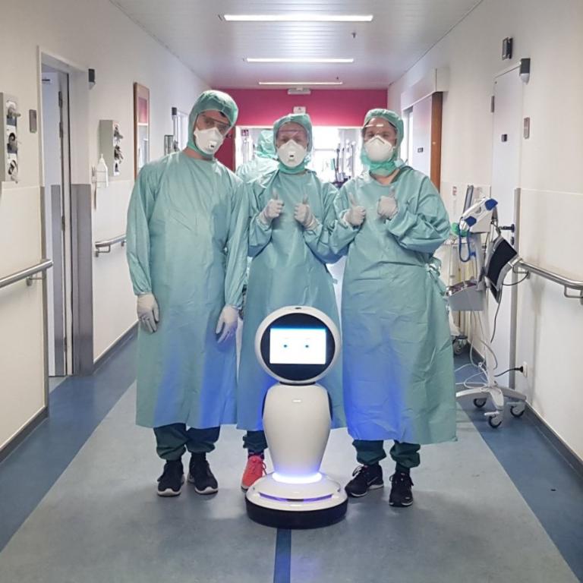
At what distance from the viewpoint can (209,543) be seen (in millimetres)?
2695

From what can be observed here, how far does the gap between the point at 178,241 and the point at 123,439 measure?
126 cm

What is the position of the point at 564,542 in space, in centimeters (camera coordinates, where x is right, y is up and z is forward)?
(91, -84, 273)

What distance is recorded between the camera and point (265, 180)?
3.10 m

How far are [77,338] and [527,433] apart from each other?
2.66 m

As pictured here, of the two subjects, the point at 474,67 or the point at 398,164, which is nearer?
the point at 398,164

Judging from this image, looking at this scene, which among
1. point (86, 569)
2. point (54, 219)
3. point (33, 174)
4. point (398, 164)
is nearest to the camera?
point (86, 569)

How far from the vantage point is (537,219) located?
394 centimetres

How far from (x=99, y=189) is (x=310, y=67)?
5096 mm

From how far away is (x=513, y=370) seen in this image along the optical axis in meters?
4.32

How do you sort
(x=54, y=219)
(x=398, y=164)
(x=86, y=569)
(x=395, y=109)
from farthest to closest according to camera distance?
(x=395, y=109)
(x=54, y=219)
(x=398, y=164)
(x=86, y=569)

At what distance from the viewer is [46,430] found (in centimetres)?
388

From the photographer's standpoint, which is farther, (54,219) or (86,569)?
(54,219)

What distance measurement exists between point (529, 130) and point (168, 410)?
7.81 feet

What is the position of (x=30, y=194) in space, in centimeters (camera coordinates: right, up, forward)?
(-121, 45, 378)

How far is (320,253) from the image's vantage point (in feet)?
9.82

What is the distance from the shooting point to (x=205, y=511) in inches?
116

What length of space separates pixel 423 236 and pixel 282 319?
57cm

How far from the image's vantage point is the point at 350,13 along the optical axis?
593 centimetres

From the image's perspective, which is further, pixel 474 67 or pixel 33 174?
pixel 474 67

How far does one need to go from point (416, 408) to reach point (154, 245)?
3.65ft

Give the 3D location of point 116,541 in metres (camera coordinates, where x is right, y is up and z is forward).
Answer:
(-0.58, -0.83, 2.71)

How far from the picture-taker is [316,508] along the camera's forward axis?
2.78 meters
